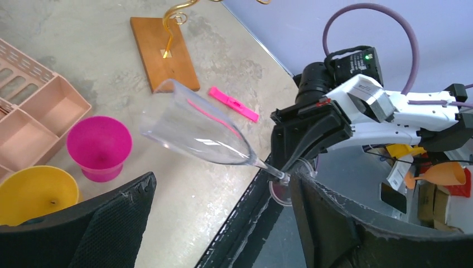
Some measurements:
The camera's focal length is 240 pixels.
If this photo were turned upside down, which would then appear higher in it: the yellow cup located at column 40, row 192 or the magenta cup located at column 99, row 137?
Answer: The yellow cup.
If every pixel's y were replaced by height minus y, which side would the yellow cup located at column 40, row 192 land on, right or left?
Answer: Left.
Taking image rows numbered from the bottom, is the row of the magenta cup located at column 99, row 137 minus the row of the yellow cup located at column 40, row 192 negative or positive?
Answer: Positive.
